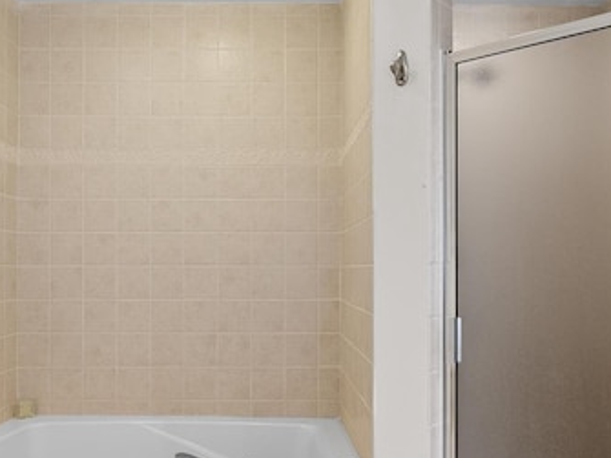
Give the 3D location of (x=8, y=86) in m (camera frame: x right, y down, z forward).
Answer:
(-1.27, -0.60, 2.91)

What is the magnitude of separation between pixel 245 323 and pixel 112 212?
2.52 ft

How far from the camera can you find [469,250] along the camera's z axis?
1.88 metres

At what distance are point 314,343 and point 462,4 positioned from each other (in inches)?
65.0

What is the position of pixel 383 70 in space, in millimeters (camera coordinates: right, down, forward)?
(232, -467, 2030)

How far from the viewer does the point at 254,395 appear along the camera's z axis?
2978mm

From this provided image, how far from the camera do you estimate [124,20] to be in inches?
120

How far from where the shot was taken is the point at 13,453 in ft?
8.62

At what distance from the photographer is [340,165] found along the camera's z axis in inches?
118

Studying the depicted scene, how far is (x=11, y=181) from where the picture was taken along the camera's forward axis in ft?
9.66

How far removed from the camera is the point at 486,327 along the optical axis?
1843mm

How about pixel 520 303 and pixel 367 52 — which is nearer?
pixel 520 303

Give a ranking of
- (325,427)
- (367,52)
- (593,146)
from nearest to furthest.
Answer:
(593,146)
(367,52)
(325,427)

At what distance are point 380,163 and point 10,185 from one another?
5.73 feet

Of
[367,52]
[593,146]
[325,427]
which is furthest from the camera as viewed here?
[325,427]

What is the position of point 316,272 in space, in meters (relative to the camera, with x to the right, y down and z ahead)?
(0.05, 0.20, 3.01)

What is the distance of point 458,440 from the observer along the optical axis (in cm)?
188

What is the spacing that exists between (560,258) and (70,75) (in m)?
2.27

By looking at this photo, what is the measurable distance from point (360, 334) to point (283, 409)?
34.8 inches

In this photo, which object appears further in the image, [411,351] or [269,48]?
[269,48]

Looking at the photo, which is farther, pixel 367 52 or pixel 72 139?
pixel 72 139

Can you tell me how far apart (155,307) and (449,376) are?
4.99 ft

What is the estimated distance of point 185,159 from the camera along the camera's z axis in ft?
9.91
